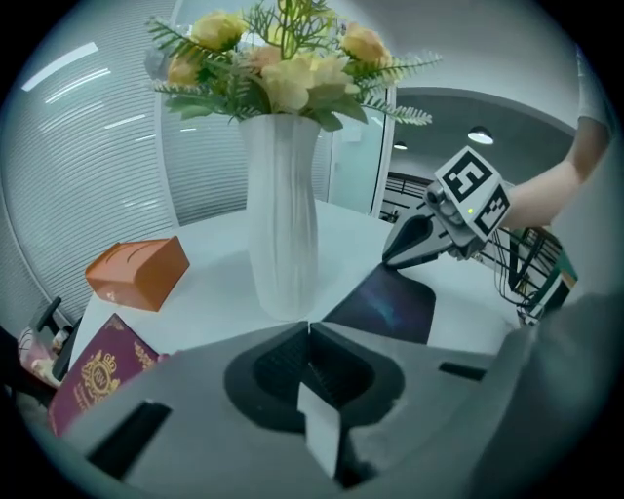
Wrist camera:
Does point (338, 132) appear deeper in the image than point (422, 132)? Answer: No.
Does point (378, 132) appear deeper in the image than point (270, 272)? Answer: Yes.
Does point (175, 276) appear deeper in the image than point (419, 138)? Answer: No.
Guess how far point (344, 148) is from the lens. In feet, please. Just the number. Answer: 6.1
